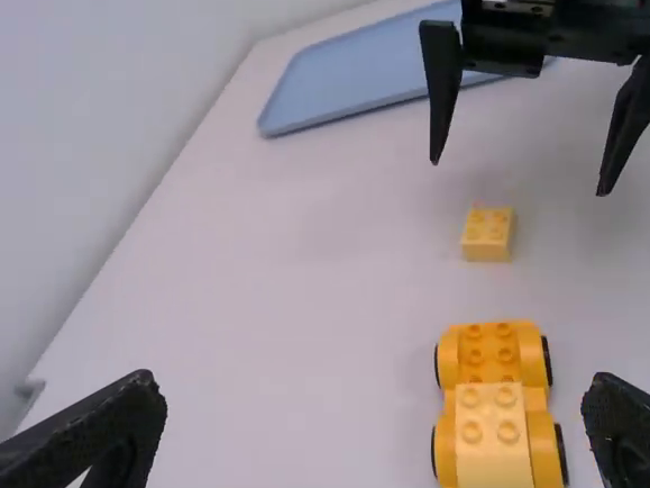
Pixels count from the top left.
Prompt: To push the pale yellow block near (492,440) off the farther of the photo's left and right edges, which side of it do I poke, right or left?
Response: right

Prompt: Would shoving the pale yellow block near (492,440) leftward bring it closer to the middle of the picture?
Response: yes

